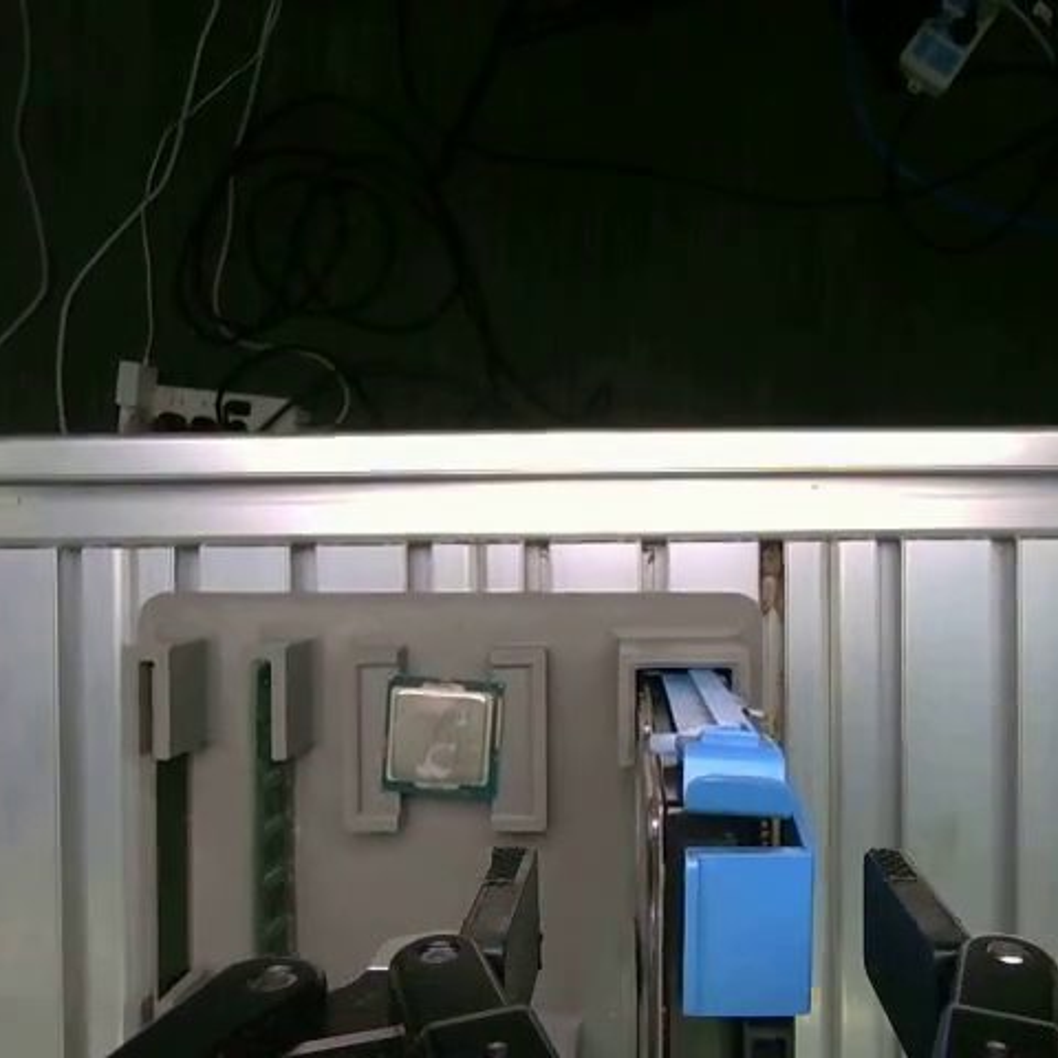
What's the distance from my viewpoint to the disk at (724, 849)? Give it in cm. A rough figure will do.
14 centimetres
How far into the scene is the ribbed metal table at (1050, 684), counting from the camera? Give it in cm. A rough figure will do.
30 centimetres
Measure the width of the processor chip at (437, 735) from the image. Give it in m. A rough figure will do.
0.03 metres
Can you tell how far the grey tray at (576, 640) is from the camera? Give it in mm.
289 millimetres
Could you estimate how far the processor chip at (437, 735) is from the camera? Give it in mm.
276 millimetres
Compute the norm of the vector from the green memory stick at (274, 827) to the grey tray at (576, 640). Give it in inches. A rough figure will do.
4 inches
